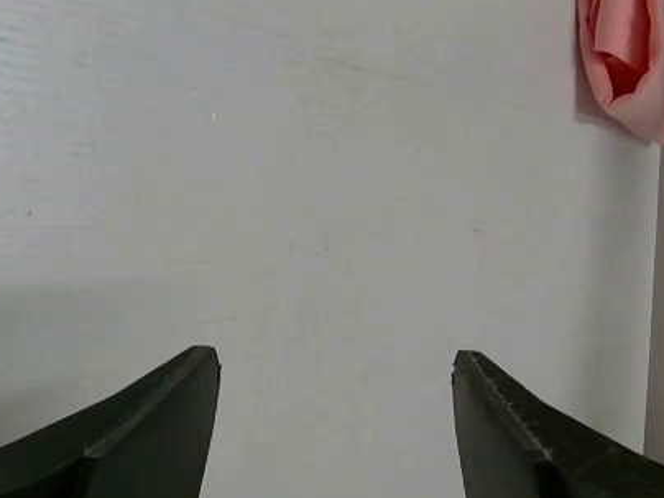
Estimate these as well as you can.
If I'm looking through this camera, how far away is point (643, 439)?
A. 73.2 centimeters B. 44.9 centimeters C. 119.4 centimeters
A
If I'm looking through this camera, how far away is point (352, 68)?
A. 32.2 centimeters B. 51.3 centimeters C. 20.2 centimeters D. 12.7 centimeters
A
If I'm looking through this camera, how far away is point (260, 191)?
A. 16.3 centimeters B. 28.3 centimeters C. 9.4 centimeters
B
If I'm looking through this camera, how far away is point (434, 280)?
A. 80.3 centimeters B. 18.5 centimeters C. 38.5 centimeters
C
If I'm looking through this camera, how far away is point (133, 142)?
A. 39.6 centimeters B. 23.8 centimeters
B
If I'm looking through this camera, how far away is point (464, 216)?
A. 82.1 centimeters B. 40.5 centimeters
B
